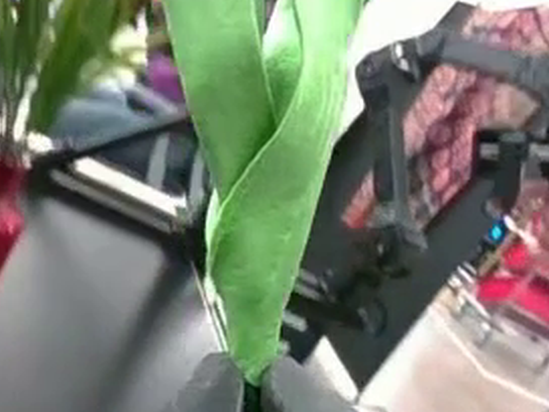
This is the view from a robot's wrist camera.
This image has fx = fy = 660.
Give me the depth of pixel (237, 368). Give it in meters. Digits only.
0.096

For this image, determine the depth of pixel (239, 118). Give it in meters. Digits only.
0.104

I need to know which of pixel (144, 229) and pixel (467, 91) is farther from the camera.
pixel (467, 91)

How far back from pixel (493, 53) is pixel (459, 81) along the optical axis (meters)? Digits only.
2.210

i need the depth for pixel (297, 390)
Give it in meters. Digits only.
0.087

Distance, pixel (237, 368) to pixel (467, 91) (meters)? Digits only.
3.083

